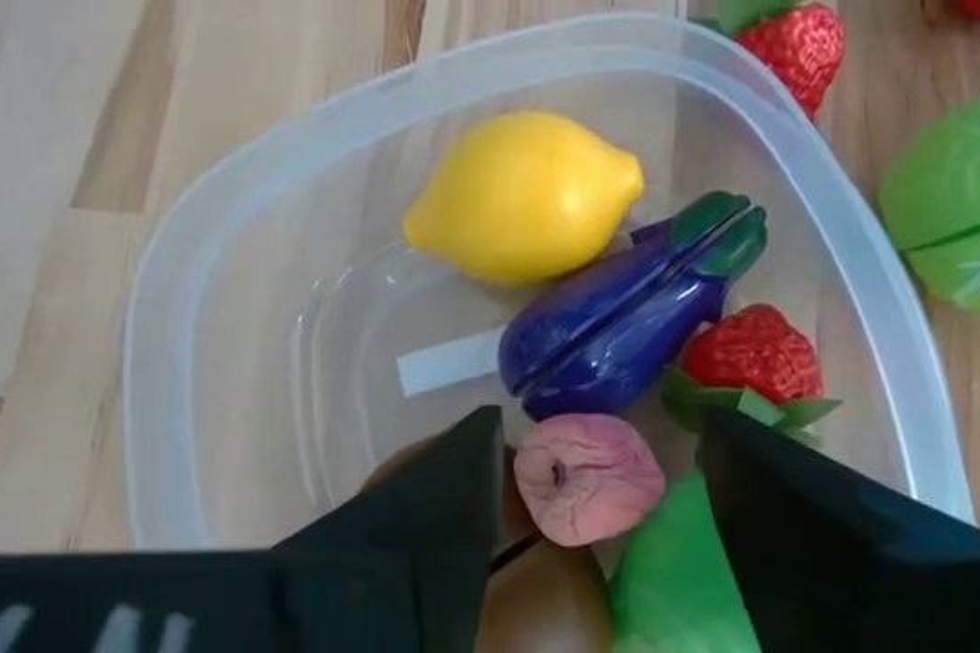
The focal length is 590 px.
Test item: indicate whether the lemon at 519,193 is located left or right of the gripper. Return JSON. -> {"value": "left"}
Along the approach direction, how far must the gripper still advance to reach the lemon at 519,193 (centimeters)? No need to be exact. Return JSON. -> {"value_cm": 4}
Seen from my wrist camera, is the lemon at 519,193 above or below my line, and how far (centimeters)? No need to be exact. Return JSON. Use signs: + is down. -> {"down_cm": -4}
